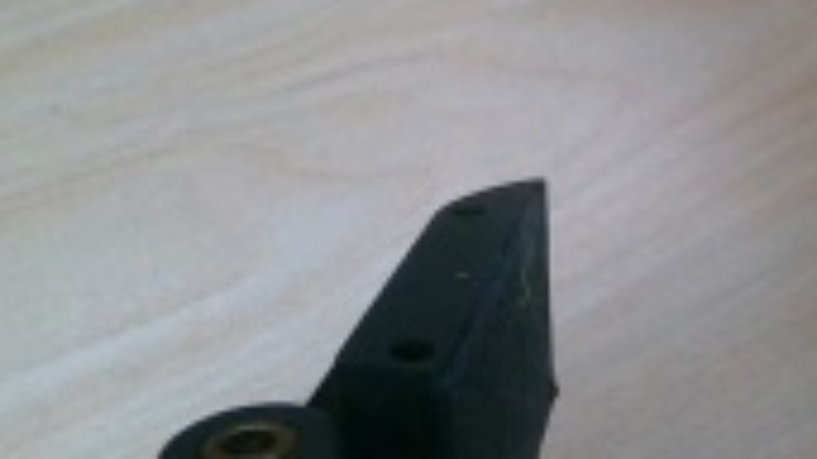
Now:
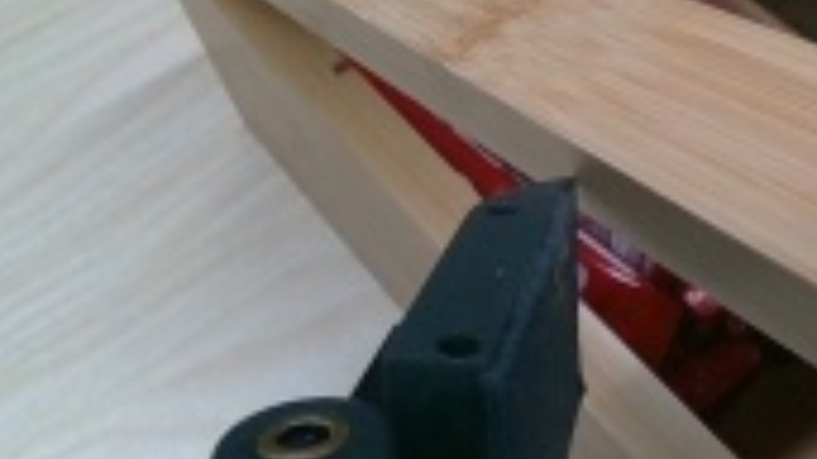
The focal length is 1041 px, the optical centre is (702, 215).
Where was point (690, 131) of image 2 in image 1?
out of view
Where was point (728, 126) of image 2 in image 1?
out of view
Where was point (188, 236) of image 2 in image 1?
out of view
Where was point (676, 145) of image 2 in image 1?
out of view
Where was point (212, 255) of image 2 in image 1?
out of view
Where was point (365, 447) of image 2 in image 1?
on the gripper
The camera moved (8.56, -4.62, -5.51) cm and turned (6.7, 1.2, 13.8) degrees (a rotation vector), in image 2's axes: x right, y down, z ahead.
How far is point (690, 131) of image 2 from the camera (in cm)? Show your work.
Match in image 1: out of view, so can't triangulate
Depth by eye ~ 10.0 cm
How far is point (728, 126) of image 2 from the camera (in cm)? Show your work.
Match in image 1: out of view, so can't triangulate
Depth by eye ~ 9.9 cm
